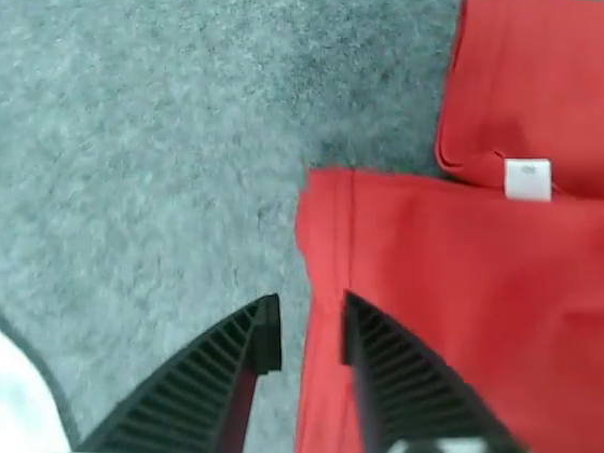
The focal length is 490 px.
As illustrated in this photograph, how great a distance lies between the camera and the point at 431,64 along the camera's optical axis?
0.675 ft

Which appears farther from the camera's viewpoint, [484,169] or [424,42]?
[424,42]

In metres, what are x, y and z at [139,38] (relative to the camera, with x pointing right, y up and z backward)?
(-0.074, 0.086, -0.224)

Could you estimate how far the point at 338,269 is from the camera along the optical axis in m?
0.186

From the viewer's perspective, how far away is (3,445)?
227 millimetres

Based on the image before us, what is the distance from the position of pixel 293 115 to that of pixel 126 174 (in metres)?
0.083

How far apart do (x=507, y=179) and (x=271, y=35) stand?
11.7 cm

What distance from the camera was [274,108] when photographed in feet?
0.711

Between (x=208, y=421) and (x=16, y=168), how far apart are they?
0.657ft

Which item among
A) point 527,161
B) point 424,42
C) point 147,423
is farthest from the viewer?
point 424,42

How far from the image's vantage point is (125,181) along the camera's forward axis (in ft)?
0.749

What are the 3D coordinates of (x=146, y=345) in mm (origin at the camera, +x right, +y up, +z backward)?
(-73, -56, -230)

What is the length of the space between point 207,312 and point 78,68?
5.06 inches

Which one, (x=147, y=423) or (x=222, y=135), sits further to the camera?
(x=222, y=135)

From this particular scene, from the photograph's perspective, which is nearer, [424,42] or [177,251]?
[424,42]

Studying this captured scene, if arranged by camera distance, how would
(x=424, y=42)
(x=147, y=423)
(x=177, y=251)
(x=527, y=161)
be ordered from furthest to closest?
(x=177, y=251) → (x=424, y=42) → (x=527, y=161) → (x=147, y=423)

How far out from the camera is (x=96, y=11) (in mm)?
227

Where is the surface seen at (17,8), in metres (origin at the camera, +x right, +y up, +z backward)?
(-0.135, 0.104, -0.233)

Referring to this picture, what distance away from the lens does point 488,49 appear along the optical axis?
0.648 ft

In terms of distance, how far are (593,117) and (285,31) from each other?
131mm

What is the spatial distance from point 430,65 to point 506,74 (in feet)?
0.100

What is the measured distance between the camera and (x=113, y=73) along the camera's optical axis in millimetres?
227

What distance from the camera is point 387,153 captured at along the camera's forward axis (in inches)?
8.27
